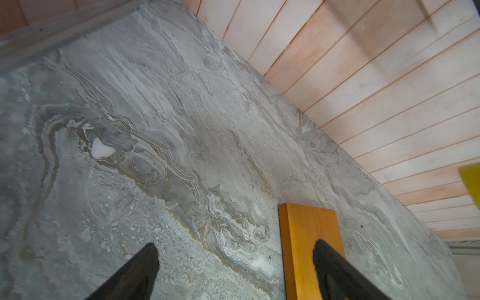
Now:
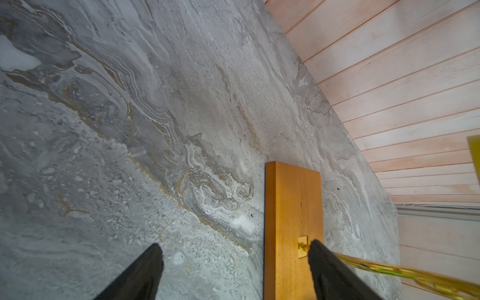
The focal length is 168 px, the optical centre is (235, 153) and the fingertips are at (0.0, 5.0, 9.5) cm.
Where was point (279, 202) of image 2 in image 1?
[294, 242]
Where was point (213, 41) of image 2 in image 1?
[225, 113]
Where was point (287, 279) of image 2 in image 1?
out of view
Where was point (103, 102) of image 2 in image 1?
[150, 170]
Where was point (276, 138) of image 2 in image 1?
[286, 181]
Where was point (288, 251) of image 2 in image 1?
[311, 294]
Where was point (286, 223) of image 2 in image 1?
[305, 264]
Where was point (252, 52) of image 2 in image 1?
[257, 114]
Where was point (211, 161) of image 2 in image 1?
[229, 208]
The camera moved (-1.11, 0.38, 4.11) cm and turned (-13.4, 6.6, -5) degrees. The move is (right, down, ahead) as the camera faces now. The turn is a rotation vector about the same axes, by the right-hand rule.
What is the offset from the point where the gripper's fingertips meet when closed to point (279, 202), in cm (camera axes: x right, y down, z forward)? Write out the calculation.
Match in image 1: (294, 242)
Lens distortion: small, but non-square pixels can throw off triangulation
Depth: about 21.3 cm
Right of the camera: about 5.5 cm
Down from the camera: about 5.8 cm
From the fingertips = (right, down, depth) - fingertips = (5.5, 5.8, 21.3) - (0.0, 5.0, 9.5) = (5.5, 0.8, 11.8) cm
Would the fingertips close on that exact spot? no
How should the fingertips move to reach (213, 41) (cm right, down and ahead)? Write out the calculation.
Match in image 1: (225, 113)
Lens distortion: small, but non-square pixels can throw off triangulation
Depth: about 20.8 cm
Right of the camera: about -2.7 cm
Down from the camera: about -12.9 cm
From the fingertips = (right, down, depth) - fingertips = (-2.7, -12.9, 20.8) - (0.0, 5.0, 9.5) = (-2.7, -17.9, 11.3) cm
Would the fingertips close on that exact spot? no
